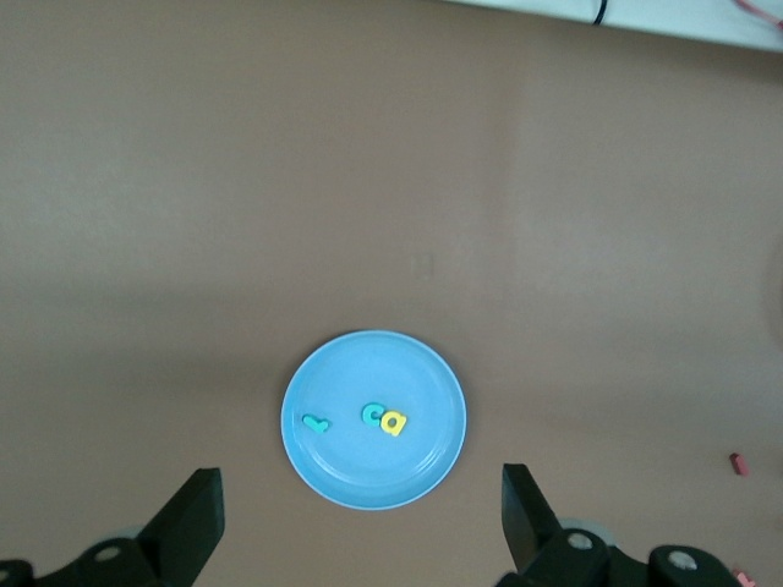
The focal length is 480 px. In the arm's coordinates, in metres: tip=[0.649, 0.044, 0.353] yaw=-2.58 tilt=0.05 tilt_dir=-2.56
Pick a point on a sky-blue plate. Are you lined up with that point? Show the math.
Sky-blue plate: pixel (428, 379)
Spot straight below the gripper: (369, 330)
Error right in the image ≈ 0.065 m
Error up in the image ≈ -0.058 m
Image right, in the arm's axes = (cos(yaw), sin(yaw)) = (cos(-2.58), sin(-2.58)) = (-0.846, -0.533)
Image up, in the arm's axes = (-sin(yaw), cos(yaw)) = (0.533, -0.846)
Move = error right * image right + error up * image up = 0.065 * (-0.846, -0.533) + (-0.058) * (0.533, -0.846) = (-0.086, 0.014) m
Target = tip + move = (0.649, 0.044) + (-0.086, 0.014) = (0.563, 0.058) m
Length of the move = sqrt((-0.086)^2 + 0.014^2) = 0.087 m
Lined up (within 0.02 m)? 0.087 >= 0.02, so no
